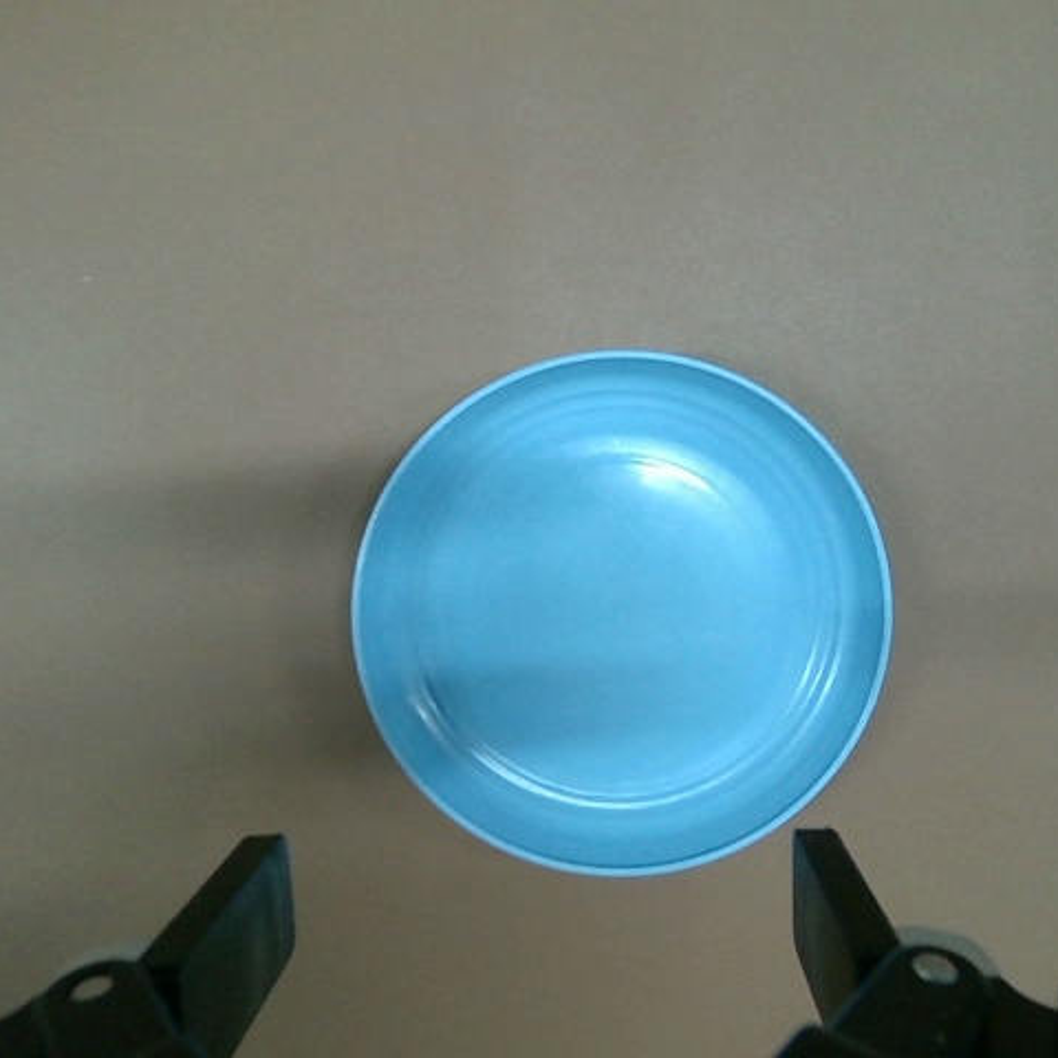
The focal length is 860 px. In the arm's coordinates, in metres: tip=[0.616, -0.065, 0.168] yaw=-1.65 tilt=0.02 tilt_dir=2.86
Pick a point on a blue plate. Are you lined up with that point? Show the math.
Blue plate: pixel (622, 611)
Spot straight below the gripper: (569, 627)
Gap right in the image ≈ 0.021 m
Gap up in the image ≈ 0.007 m
Image right, in the arm's axes = (cos(yaw), sin(yaw)) = (cos(-1.65), sin(-1.65)) = (-0.079, -0.997)
Image up, in the arm's axes = (-sin(yaw), cos(yaw)) = (0.997, -0.079)
Move = gap right × image right + gap up × image up = 0.021 × (-0.079, -0.997) + 0.007 × (0.997, -0.079) = (0.005, -0.021) m
Target = tip + move = (0.616, -0.065) + (0.005, -0.021) = (0.621, -0.086) m
Distance to move = √(0.005² + (-0.021)²) = 0.022 m
Lined up (within 0.02 m)? 0.022 ≥ 0.02, so no
